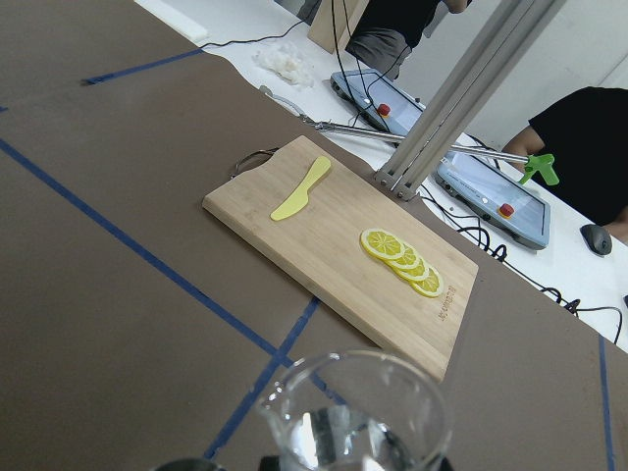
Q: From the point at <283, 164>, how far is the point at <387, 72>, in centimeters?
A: In the real scene, the point at <283, 164> and the point at <387, 72> are separated by 93.7 centimeters, point to point.
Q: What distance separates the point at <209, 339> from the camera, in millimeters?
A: The range from the camera to the point at <209, 339> is 416 millimeters.
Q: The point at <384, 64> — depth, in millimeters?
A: The estimated depth of the point at <384, 64> from the camera is 1411 millimeters.
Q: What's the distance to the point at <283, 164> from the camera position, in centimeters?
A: In camera coordinates, the point at <283, 164> has a depth of 61.5 centimeters.
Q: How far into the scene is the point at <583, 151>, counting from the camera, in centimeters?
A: The distance between the lens and the point at <583, 151> is 150.7 centimeters.
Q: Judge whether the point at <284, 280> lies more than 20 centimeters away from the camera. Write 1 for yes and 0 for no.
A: 1
